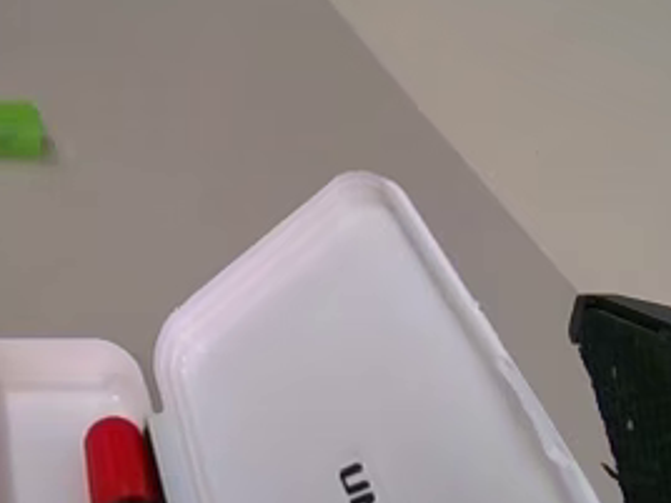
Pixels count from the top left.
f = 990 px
Operator: I want to know how far the surface at (x=319, y=349) is from the surface at (x=56, y=156).
(A) 20.2 centimetres
(B) 36.2 centimetres
Robot: A
Operator: I want to know how far the surface at (x=414, y=231) is from the surface at (x=587, y=259).
(A) 22.2 centimetres
(B) 7.2 centimetres
(C) 12.6 centimetres
Robot: A
Operator: I want to know how far the surface at (x=96, y=206) is from the surface at (x=584, y=304).
(A) 15.0 centimetres
(B) 135.1 centimetres
(C) 31.2 centimetres
(D) 65.0 centimetres
Robot: C
Operator: depth from camera for the surface at (x=617, y=381)
(A) 10.1 centimetres
(B) 17.9 centimetres
Robot: A
Operator: Please report the distance between the lens and the surface at (x=96, y=206).
(A) 18.1 centimetres
(B) 39.4 centimetres
(C) 8.3 centimetres
(D) 85.9 centimetres
Robot: B
Operator: Which one is less deep in the scene, the surface at (x=56, y=156) or the surface at (x=584, y=304)?
(A) the surface at (x=584, y=304)
(B) the surface at (x=56, y=156)
Robot: A
